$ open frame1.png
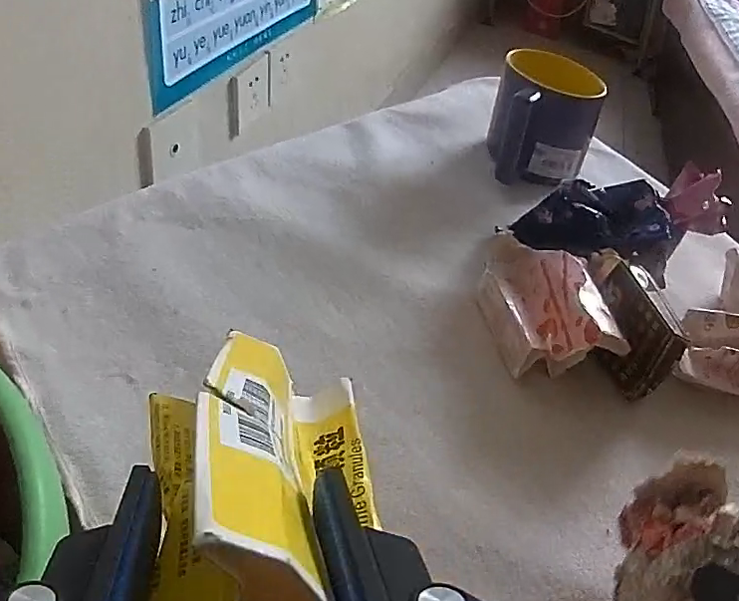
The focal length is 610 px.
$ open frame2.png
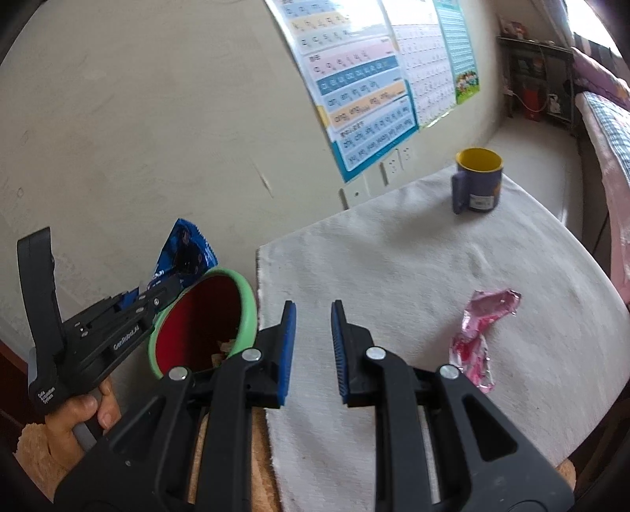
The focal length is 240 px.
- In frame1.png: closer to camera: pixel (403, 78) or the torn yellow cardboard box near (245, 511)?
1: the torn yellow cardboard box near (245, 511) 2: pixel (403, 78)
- 1
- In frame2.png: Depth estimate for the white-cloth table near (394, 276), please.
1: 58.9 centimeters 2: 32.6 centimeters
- 2
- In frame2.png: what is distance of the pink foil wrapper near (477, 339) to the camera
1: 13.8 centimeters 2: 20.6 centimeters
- 2
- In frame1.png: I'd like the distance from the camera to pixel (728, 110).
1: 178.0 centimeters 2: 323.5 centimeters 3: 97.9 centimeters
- 3
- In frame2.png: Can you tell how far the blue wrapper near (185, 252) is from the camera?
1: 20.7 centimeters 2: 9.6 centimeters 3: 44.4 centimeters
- 1
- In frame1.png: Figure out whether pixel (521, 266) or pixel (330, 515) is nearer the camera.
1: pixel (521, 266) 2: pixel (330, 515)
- 2
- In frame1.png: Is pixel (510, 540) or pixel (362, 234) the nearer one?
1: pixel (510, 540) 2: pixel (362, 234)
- 1
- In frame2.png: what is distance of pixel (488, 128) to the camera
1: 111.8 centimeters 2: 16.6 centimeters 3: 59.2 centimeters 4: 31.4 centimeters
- 1
